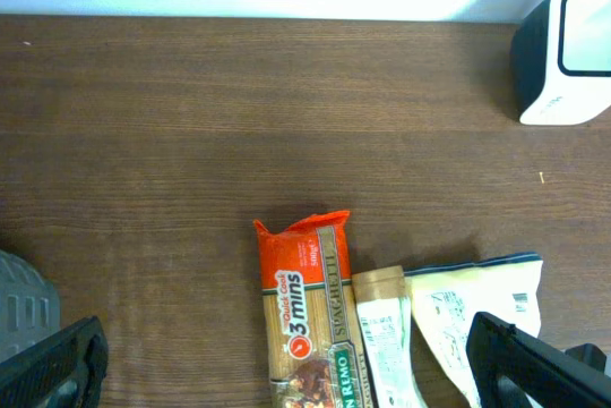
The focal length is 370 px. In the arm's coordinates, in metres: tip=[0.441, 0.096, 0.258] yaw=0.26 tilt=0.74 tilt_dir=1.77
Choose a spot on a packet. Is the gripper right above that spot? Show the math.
Packet: pixel (317, 364)
Spot straight below the gripper: (271, 317)
Error right in the image: about 0.041 m
Error up in the image: about -0.038 m
Image right, in the arm's axes = (cos(yaw), sin(yaw)) = (cos(0.26), sin(0.26)) = (0.966, 0.257)
Image up, in the arm's axes = (-sin(yaw), cos(yaw)) = (-0.257, 0.966)
Move = error right * image right + error up * image up = 0.041 * (0.966, 0.257) + (-0.038) * (-0.257, 0.966) = (0.049, -0.026) m
New position = tip + move = (0.441, 0.096) + (0.049, -0.026) = (0.490, 0.070) m
Distance to move = sqrt(0.049^2 + (-0.026)^2) = 0.055 m
Lined up (within 0.02 m)? 0.055 >= 0.02, so no
